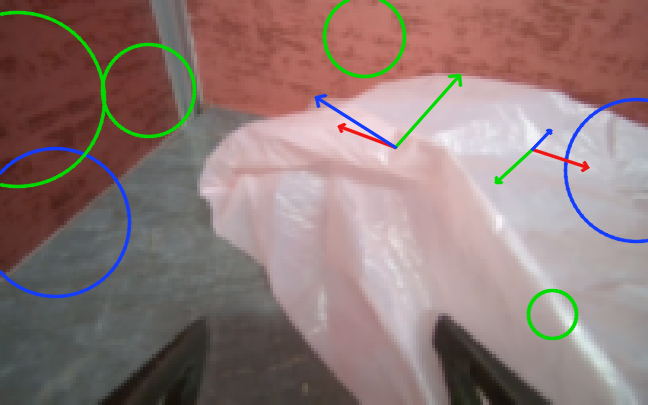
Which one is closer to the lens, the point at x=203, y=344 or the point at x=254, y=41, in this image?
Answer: The point at x=203, y=344
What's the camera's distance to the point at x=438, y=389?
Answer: Around 3.9 inches
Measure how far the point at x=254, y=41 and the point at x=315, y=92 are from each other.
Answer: Around 4.9 inches
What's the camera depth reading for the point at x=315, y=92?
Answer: Around 16.4 inches
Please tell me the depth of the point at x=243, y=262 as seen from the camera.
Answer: Around 8.4 inches
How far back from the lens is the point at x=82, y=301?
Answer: Around 6.7 inches
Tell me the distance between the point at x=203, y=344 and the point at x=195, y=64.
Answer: Around 18.0 inches
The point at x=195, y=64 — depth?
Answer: Around 16.0 inches
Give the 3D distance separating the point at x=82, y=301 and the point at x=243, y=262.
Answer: Around 4.6 inches
